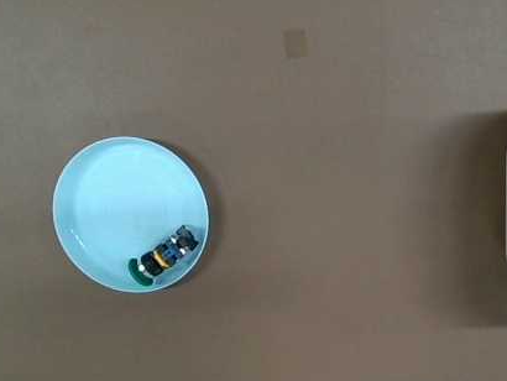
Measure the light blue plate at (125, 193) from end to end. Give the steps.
Physical size: about 18.5 cm
Endpoints: (53, 215), (208, 215)
Apparent size = 208 - 53 = 155 px
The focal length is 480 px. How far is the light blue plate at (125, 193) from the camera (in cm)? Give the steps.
Depth = focal length * physical size / apparent size = 480 * 18.5 / 155 = 57.3 cm
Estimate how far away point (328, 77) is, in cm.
53.1
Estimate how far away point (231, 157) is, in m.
0.554
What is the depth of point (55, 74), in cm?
54.4
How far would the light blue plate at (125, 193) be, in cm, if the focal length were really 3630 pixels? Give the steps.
Depth = focal length * physical size / apparent size = 3630 * 18.5 / 155 = 433.3 cm
